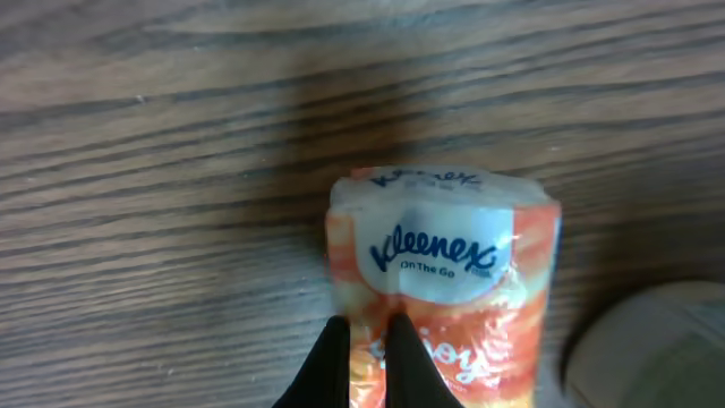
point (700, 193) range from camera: 4 inches
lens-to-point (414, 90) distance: 4 inches
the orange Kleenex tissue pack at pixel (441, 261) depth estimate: 3 inches
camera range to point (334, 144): 4 inches
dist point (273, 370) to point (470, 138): 4 inches
